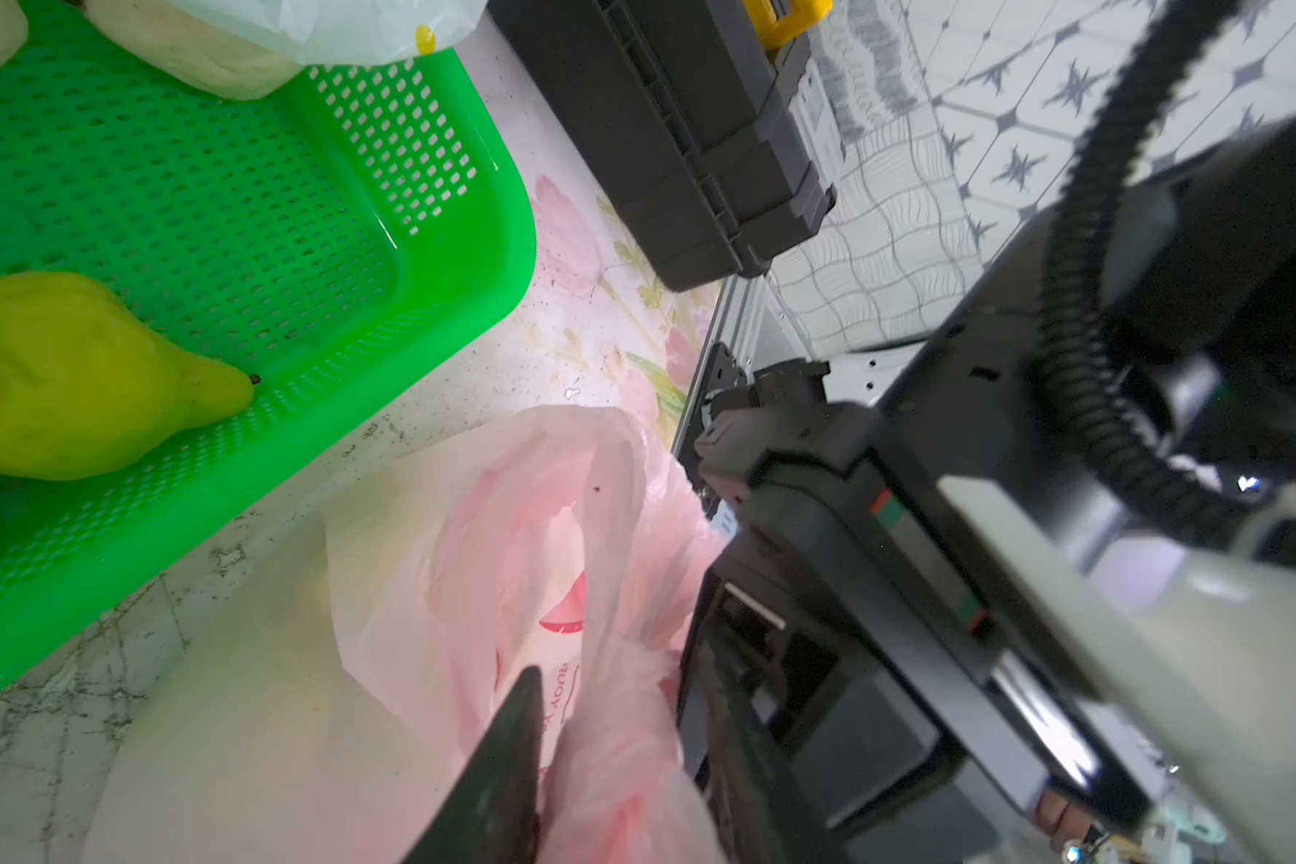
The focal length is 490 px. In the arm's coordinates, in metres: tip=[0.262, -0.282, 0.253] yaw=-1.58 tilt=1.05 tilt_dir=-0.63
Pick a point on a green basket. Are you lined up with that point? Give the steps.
Green basket: at (307, 227)
Where the gripper would land, going straight down: (574, 682)
Error right in the picture ≈ -0.034 m
Error up in the picture ≈ 0.206 m
Picture right, in the arm's axes = (cos(yaw), sin(yaw)) = (cos(-1.58), sin(-1.58)) = (-0.009, -1.000)
Picture up, in the arm's axes = (-sin(yaw), cos(yaw)) = (1.000, -0.009)
Move = error right × picture right + error up × picture up = -0.034 × (-0.009, -1.000) + 0.206 × (1.000, -0.009) = (0.206, 0.032) m
Target = tip + move = (0.262, -0.282) + (0.206, 0.032) = (0.468, -0.250) m
Length of the move = √(0.206² + 0.032²) = 0.208 m
Lined up (within 0.02 m)? 0.208 ≥ 0.02, so no
